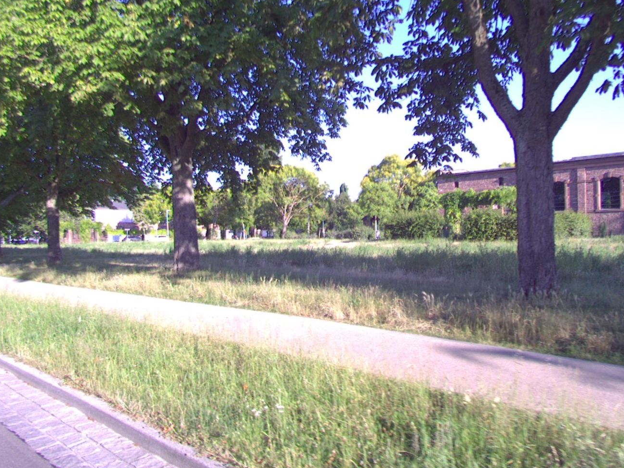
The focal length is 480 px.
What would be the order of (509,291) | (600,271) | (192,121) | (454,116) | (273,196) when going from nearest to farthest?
(509,291) < (600,271) < (454,116) < (192,121) < (273,196)

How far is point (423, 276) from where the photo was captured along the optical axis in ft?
28.2

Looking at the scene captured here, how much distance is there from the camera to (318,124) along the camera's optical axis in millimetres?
15969

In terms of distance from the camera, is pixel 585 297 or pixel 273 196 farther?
pixel 273 196

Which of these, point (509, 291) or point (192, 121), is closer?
point (509, 291)

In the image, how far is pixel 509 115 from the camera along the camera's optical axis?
7285 mm

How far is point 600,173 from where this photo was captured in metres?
39.8

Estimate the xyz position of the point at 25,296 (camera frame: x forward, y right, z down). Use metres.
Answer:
(8.30, -4.83, 1.02)

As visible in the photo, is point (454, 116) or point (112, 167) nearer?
point (454, 116)

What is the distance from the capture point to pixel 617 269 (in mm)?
8815

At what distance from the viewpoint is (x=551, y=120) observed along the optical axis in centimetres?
702

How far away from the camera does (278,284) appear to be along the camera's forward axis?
8722mm

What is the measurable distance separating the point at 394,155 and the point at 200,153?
36.7m

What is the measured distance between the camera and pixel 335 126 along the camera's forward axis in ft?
52.0

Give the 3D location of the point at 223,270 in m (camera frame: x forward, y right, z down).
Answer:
(10.78, -1.96, 0.78)

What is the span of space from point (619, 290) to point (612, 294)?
0.66ft

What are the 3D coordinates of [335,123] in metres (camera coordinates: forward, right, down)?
(15.90, 0.79, -3.56)

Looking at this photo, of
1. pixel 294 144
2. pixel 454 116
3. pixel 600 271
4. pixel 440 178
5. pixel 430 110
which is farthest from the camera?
pixel 440 178

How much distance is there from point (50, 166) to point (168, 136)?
850 cm

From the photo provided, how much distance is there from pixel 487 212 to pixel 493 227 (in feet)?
3.32

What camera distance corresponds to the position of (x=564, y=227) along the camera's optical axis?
32.0 meters

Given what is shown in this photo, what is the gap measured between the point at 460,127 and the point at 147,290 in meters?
8.04

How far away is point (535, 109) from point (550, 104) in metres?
0.24
